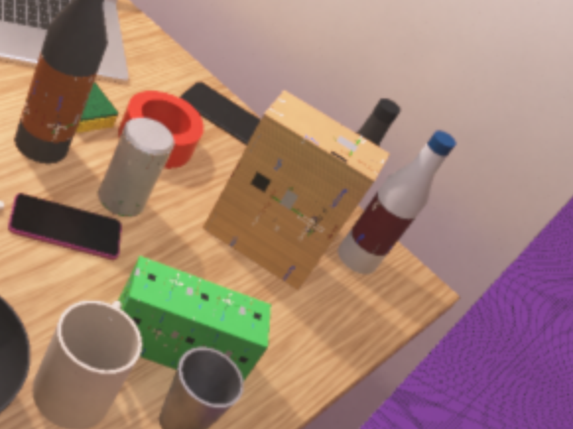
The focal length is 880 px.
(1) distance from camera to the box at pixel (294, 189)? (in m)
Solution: Approximately 1.097 m
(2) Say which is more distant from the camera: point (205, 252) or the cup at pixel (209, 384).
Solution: Point (205, 252)
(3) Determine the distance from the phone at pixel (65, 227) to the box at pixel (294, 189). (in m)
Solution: Approximately 0.286 m
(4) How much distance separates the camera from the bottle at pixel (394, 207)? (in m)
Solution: Approximately 1.181 m
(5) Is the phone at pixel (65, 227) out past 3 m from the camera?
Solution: No
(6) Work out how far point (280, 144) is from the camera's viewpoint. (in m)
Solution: Approximately 1.070 m
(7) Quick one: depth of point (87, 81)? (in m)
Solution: Approximately 1.061 m
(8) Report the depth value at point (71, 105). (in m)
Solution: Approximately 1.075 m
